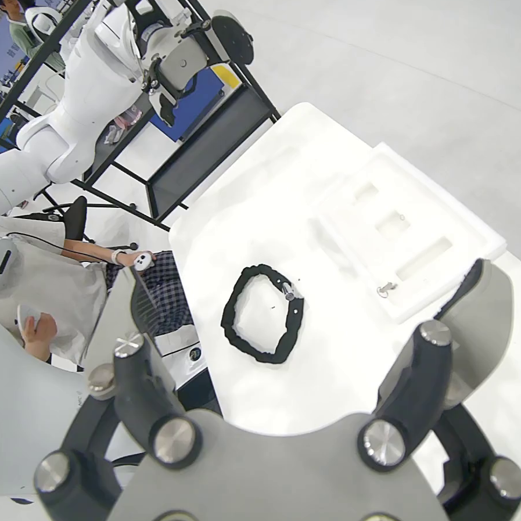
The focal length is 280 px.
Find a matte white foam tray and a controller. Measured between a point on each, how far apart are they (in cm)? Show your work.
Matte white foam tray: at (397, 226), depth ~ 50.1 cm
Controller: at (144, 260), depth ~ 97.0 cm
Gap in the image plane ~ 71.4 cm
Depth gap = 97.0 - 50.1 = 46.9 cm
Distance = sqrt(gap in the image plane**2 + depth gap**2) = sqrt(71.4**2 + 46.9**2) = 85.4 cm
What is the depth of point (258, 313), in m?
0.61
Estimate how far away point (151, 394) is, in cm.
7.1
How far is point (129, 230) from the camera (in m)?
2.23
